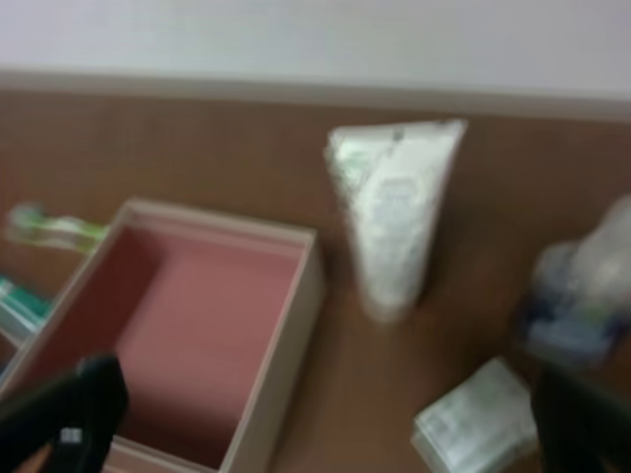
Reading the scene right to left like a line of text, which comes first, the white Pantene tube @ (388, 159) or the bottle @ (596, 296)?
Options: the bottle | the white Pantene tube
the bottle
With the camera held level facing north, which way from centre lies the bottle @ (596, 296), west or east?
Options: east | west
east
